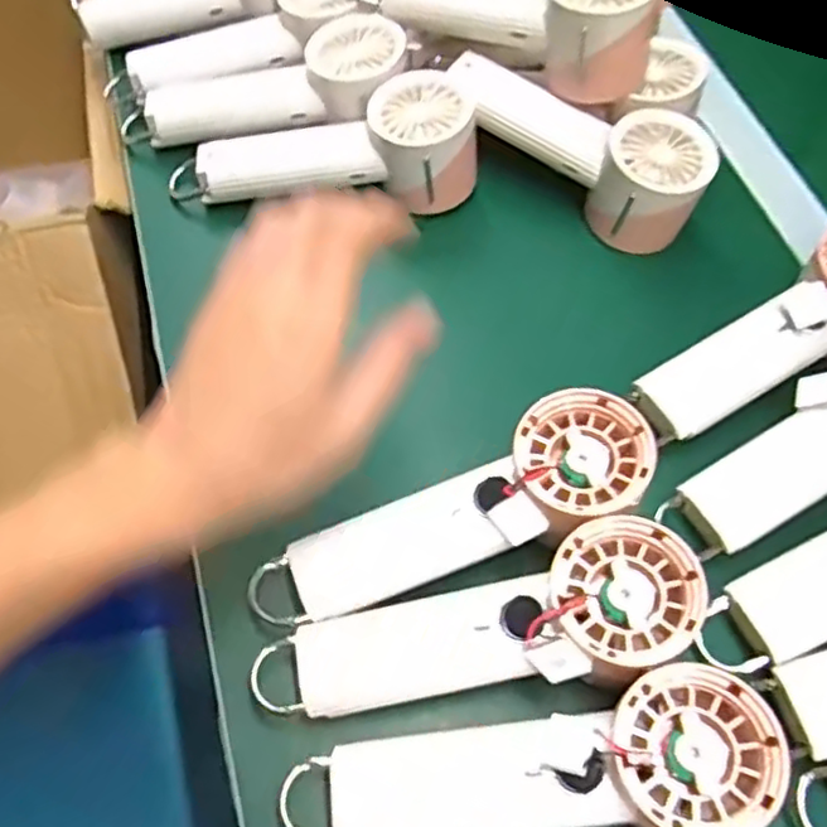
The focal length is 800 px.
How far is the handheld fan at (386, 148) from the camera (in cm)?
49.1
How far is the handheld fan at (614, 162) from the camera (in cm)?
49.7
